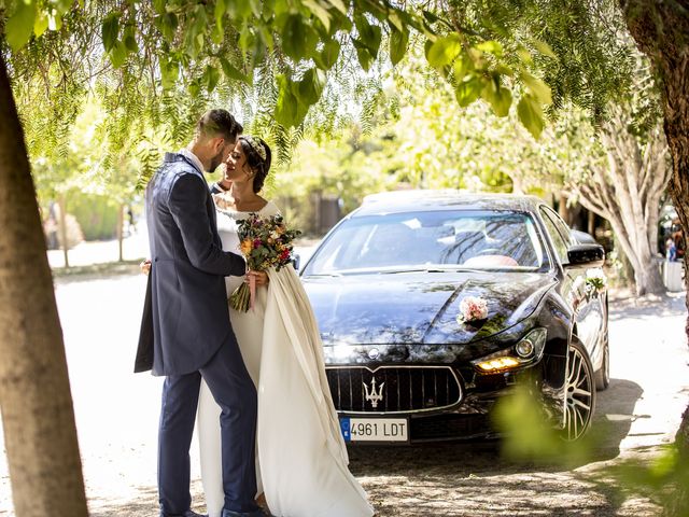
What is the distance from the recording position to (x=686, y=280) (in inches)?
192

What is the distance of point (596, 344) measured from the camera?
795cm

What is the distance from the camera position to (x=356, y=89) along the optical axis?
593 centimetres

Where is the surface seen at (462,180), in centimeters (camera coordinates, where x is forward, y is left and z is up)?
(1823, -211, 140)

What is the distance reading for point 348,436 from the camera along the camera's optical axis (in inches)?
238

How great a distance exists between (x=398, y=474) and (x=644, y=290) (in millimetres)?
11943

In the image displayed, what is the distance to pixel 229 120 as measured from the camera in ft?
16.5

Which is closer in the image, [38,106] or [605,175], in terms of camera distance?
[38,106]

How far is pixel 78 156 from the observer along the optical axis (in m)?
25.9

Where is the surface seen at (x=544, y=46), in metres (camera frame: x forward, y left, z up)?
(3.18, -0.62, 0.66)

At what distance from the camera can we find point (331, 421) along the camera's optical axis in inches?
212

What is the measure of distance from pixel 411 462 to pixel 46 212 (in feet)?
107

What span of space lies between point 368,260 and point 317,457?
274cm

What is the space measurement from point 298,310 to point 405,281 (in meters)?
1.78

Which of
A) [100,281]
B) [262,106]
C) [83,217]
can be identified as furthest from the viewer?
[83,217]

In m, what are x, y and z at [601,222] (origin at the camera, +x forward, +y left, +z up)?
(27.88, -7.02, 0.99)

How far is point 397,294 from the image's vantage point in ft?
22.1

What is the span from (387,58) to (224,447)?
2.65m

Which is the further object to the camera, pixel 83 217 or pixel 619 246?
pixel 83 217

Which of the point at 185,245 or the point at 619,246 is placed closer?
the point at 185,245

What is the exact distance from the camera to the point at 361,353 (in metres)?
6.13

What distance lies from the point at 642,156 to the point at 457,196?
30.3ft

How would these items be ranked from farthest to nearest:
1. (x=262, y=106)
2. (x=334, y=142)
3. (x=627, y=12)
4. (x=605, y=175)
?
(x=605, y=175) > (x=334, y=142) > (x=262, y=106) > (x=627, y=12)
